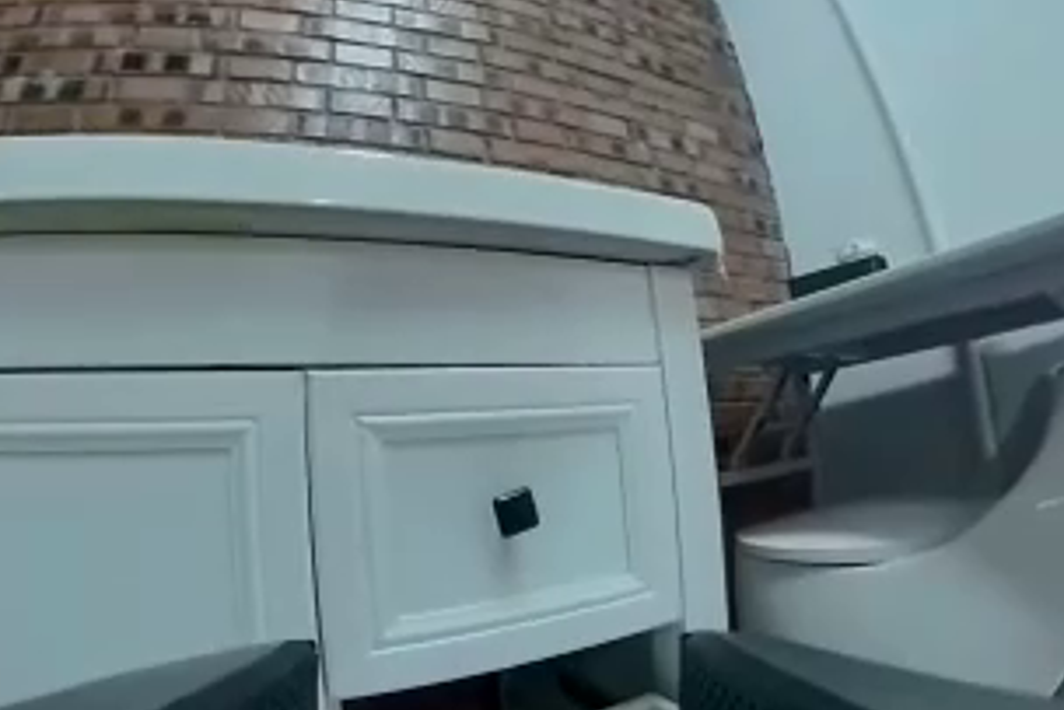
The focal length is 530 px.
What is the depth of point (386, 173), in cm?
34.3
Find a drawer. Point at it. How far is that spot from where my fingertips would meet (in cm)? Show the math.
Where the fingertips would meet: pixel (520, 608), depth ≈ 11.0 cm
Drawer: pixel (432, 585), depth ≈ 34.1 cm
Ahead = object depth - fingertip depth = 34.1 - 11.0 = 23.1 cm
Right of the fingertips ≈ -4.3 cm
Down from the fingertips ≈ 9.6 cm
Total distance = sqrt(ahead^2 + right^2 + down^2) = sqrt(23.1^2 + (-4.3)^2 + 9.6^2) = 25.4 cm
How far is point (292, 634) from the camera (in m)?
0.30
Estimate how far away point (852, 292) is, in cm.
52.9
